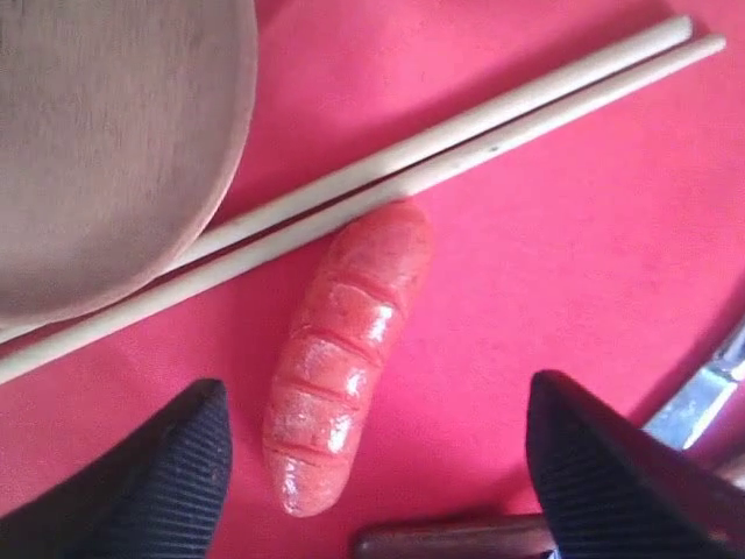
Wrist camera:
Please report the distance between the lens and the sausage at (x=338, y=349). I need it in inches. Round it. 6 inches
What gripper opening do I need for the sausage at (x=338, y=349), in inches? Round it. 1 inch
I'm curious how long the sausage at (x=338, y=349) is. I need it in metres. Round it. 0.09 metres
